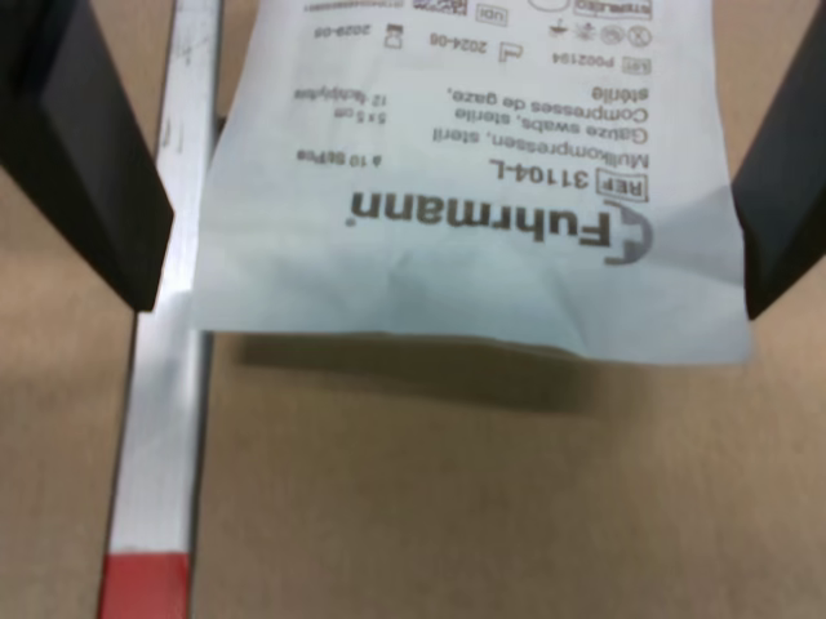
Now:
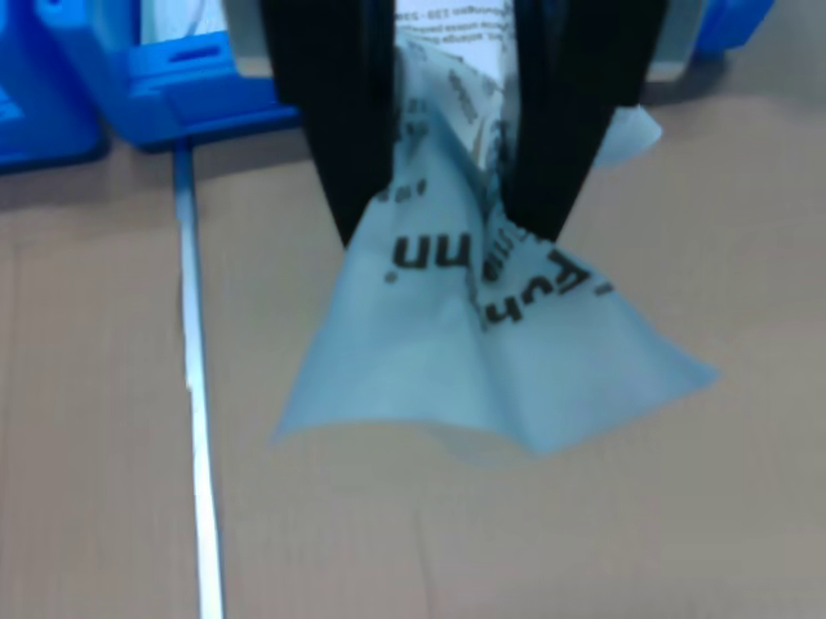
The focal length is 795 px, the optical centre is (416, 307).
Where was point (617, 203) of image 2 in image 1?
out of view
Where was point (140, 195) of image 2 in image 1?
out of view
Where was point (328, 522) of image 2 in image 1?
out of view
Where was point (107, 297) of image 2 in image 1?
out of view
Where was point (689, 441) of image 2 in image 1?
out of view
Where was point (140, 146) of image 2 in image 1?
out of view
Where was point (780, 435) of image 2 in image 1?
out of view
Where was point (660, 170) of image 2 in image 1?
out of view
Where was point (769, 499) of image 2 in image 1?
out of view
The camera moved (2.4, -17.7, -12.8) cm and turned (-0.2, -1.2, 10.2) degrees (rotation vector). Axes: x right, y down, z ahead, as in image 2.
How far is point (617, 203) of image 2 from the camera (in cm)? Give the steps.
Same point in image 1: out of view, so can't triangulate
Depth ≈ 36.6 cm
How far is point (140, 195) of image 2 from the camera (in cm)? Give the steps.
Same point in image 1: out of view, so can't triangulate
Depth ≈ 37.4 cm
